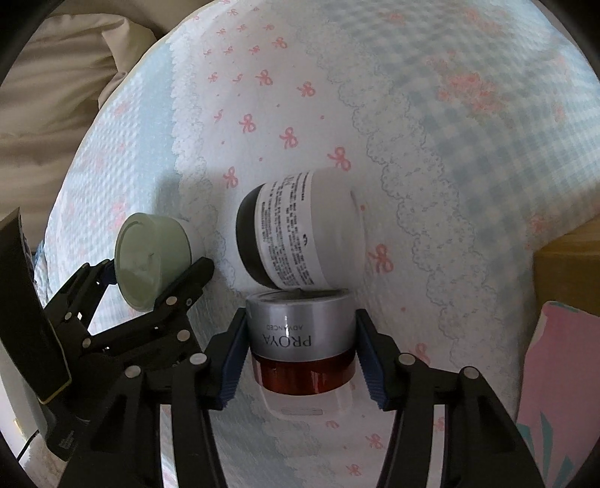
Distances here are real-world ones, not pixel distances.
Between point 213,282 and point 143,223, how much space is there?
0.210 ft

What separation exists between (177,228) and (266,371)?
10.9 cm

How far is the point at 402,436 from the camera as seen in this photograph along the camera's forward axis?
0.040 m

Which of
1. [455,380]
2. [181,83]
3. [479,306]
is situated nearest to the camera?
[455,380]

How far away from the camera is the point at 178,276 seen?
133 millimetres

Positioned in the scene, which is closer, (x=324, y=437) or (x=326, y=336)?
(x=326, y=336)

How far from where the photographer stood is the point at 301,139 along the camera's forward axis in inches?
4.86

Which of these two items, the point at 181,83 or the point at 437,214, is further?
the point at 181,83

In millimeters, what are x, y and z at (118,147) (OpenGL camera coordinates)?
(-241, 144, -208)

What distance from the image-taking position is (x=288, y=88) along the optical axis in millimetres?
126

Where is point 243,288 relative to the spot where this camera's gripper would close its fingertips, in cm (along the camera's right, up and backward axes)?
(-3.6, 1.7, -0.8)

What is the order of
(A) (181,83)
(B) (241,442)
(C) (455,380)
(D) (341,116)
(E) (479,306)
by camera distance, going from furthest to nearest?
(A) (181,83)
(B) (241,442)
(D) (341,116)
(E) (479,306)
(C) (455,380)

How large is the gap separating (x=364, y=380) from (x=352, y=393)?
1.1 centimetres

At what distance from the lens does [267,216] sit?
0.087 meters

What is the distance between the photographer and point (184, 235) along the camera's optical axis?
140mm

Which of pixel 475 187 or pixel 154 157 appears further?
pixel 154 157

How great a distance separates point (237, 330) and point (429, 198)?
0.111 metres

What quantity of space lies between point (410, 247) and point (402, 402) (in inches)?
2.92

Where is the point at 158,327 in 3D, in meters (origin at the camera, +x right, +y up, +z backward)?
(-0.076, -0.038, -0.102)

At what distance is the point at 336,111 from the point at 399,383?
0.138 m

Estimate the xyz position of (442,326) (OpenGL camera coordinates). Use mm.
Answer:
(73, -36, -98)

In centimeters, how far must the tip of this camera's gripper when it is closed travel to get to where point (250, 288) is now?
3.6

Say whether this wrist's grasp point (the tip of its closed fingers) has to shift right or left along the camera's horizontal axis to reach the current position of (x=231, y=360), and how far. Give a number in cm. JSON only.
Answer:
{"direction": "left", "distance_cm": 2.7}

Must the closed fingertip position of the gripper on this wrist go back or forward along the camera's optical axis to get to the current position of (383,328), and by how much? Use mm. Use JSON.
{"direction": "back", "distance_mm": 20}

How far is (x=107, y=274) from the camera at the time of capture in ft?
0.430

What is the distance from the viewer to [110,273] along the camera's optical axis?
0.440 feet

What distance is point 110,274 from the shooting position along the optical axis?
134mm
